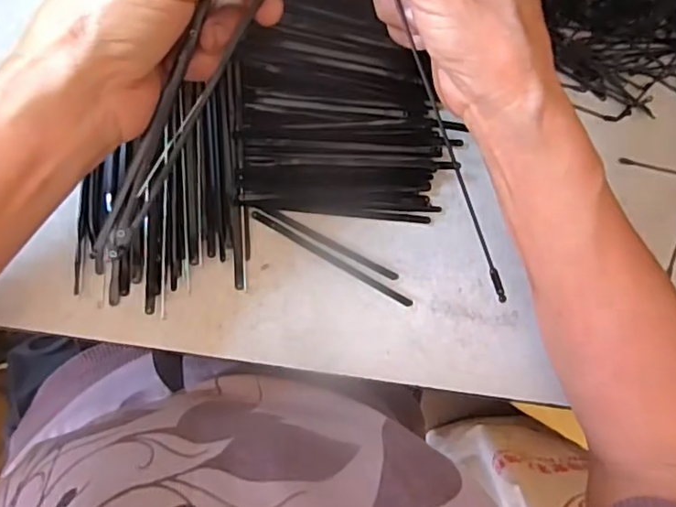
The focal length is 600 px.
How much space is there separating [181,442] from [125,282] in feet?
0.313

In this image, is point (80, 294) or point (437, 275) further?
point (437, 275)

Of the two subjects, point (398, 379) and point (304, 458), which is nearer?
point (304, 458)

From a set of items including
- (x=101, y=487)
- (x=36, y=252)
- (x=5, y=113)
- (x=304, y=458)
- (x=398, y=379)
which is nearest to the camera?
(x=5, y=113)

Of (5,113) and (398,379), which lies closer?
(5,113)

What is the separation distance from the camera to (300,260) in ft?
1.063

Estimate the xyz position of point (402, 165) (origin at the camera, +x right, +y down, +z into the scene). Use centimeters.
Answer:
(3.5, -4.7, 32.1)

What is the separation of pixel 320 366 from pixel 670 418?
0.171 meters

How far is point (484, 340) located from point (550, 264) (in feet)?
0.265

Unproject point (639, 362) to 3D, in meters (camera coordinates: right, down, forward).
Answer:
(0.136, 0.049, 0.272)

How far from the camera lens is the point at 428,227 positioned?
331 mm

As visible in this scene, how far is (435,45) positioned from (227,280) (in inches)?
6.15

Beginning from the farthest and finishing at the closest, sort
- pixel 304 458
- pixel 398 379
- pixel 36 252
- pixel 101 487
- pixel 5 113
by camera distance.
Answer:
pixel 398 379, pixel 36 252, pixel 304 458, pixel 101 487, pixel 5 113

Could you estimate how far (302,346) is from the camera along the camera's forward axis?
0.328 m

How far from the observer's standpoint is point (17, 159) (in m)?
0.211

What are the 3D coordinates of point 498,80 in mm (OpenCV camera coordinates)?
(64, -69, 240)

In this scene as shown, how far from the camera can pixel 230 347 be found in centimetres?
31.9

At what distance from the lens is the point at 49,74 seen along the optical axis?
201 millimetres

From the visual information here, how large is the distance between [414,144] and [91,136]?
164 mm

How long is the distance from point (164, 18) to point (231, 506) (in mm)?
185

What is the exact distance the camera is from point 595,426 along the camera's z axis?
11.85 inches

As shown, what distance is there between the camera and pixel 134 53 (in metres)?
0.212

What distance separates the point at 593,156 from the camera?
0.837 feet
